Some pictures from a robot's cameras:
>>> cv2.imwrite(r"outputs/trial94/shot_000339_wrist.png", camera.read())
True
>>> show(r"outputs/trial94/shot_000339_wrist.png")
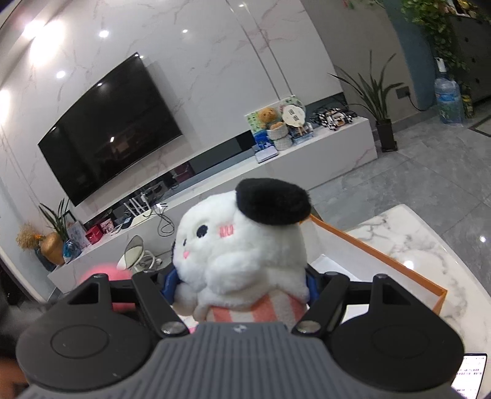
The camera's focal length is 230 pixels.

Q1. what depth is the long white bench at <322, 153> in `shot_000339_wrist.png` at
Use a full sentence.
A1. The distance between the lens and the long white bench at <322, 153> in `shot_000339_wrist.png` is 1.428 metres.

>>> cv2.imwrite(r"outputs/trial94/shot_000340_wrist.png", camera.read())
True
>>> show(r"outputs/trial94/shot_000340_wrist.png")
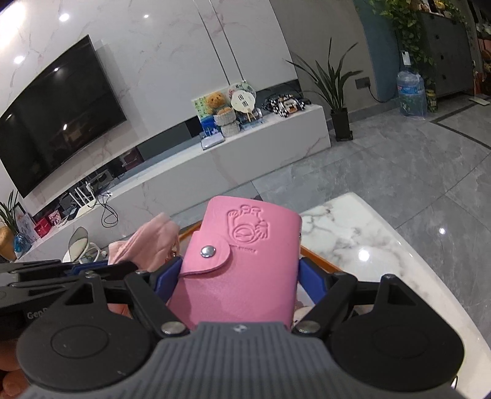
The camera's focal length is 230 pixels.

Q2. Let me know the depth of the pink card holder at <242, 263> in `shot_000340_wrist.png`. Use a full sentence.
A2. The distance from the camera to the pink card holder at <242, 263> in `shot_000340_wrist.png` is 0.124 metres.

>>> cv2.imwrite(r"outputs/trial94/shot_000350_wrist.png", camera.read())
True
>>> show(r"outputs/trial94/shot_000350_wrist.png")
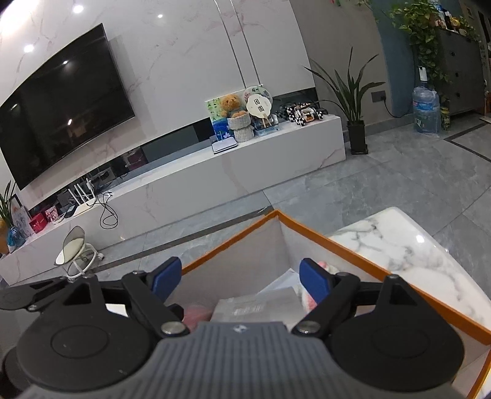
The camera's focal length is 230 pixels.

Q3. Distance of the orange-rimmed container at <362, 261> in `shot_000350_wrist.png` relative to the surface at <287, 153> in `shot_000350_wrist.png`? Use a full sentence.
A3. In the real scene, the surface at <287, 153> in `shot_000350_wrist.png` and the orange-rimmed container at <362, 261> in `shot_000350_wrist.png` are separated by 1.243 metres, point to point.

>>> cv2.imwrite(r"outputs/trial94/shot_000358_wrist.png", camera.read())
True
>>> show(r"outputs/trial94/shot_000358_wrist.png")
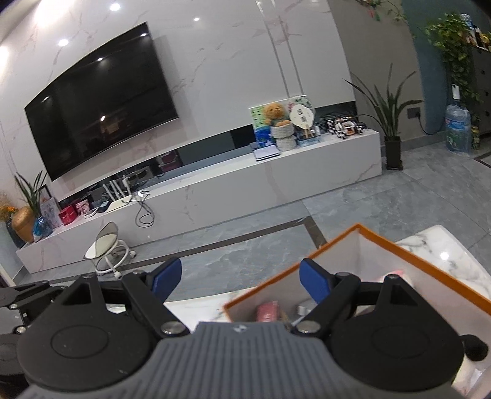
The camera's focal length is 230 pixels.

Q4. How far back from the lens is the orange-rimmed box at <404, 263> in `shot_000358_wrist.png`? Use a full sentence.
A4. The distance between the lens and the orange-rimmed box at <404, 263> in `shot_000358_wrist.png` is 0.230 metres.

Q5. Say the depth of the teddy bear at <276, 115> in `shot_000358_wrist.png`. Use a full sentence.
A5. The distance between the lens and the teddy bear at <276, 115> in `shot_000358_wrist.png` is 1.335 metres.

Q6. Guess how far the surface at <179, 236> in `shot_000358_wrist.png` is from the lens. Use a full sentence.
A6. The z-distance from the camera to the surface at <179, 236> in `shot_000358_wrist.png` is 1.492 metres.

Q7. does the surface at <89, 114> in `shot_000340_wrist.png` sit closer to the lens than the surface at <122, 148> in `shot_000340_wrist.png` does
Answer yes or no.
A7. Yes

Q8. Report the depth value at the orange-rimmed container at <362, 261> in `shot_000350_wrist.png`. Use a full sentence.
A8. The distance from the camera to the orange-rimmed container at <362, 261> in `shot_000350_wrist.png` is 0.190 metres.

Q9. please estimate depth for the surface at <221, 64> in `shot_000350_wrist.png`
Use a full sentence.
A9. The picture puts the surface at <221, 64> in `shot_000350_wrist.png` at a depth of 1.264 metres.

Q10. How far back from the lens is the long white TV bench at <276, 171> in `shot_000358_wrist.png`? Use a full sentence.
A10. The camera is separated from the long white TV bench at <276, 171> in `shot_000358_wrist.png` by 1.348 metres.

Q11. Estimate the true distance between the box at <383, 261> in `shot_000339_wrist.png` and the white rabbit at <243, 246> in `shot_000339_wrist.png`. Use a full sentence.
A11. The straight-line distance between the box at <383, 261> in `shot_000339_wrist.png` and the white rabbit at <243, 246> in `shot_000339_wrist.png` is 0.283 metres.

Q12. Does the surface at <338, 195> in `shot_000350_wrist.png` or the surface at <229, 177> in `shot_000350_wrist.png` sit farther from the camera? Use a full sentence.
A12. Comparing how far the surface at <338, 195> in `shot_000350_wrist.png` and the surface at <229, 177> in `shot_000350_wrist.png` are from the camera, the farther is the surface at <229, 177> in `shot_000350_wrist.png`.

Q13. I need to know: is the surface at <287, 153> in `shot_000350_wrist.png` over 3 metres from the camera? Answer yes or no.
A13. No

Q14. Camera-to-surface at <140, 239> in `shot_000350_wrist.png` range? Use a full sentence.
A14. The camera depth at the surface at <140, 239> in `shot_000350_wrist.png` is 1.405 metres.

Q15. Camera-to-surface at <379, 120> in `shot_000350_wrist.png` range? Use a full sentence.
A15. From where the picture was taken, the surface at <379, 120> in `shot_000350_wrist.png` is about 1.649 metres away.

